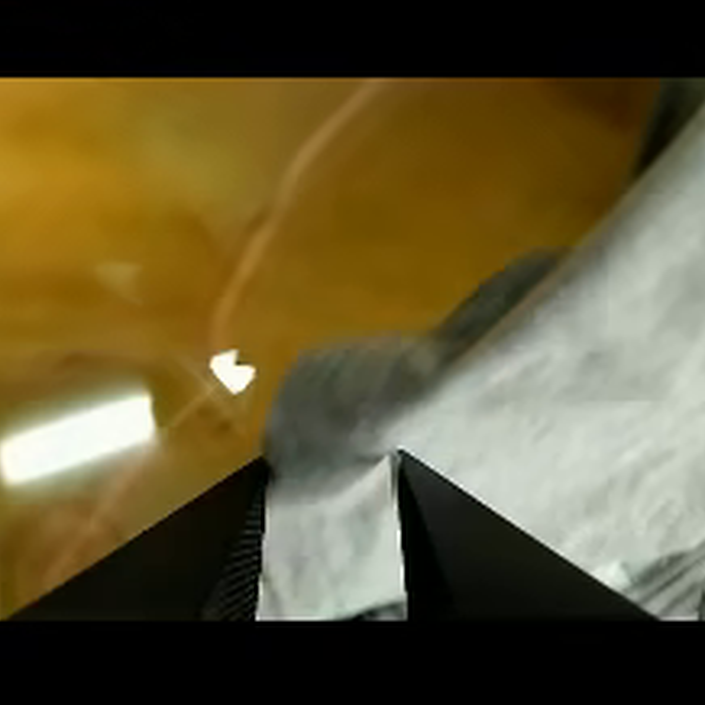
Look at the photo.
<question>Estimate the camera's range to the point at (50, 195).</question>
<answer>~14.4 cm</answer>
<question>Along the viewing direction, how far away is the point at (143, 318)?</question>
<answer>~17.2 cm</answer>
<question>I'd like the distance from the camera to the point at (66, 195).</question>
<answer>~14.6 cm</answer>
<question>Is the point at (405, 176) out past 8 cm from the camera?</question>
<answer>yes</answer>
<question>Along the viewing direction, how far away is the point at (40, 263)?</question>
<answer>~15.1 cm</answer>
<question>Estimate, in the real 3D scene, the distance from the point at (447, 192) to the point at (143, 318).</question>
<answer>~8.5 cm</answer>
